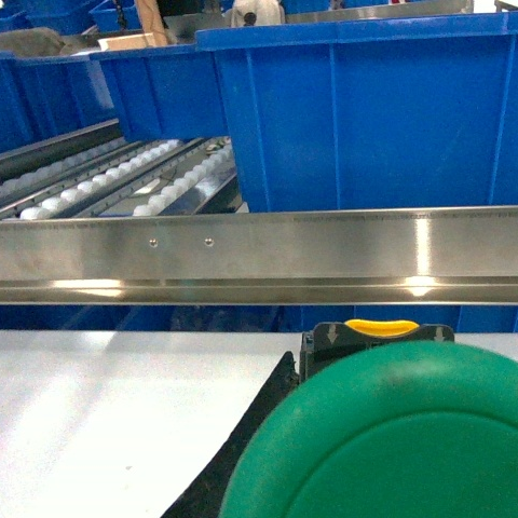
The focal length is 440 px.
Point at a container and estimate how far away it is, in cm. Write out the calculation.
Pixel: (163, 89)
Edge pixels: (155, 48), (163, 137)
Size in the image = √((163 - 155)² + (137 - 48)²) = 89 px
Actual size ≈ 16.6 cm
Distance = focal length · actual size / size in the image = 440 · 16.6 / 89 = 82.1 cm
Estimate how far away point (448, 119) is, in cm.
35.4
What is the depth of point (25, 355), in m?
0.530
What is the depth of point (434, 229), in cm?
37.5
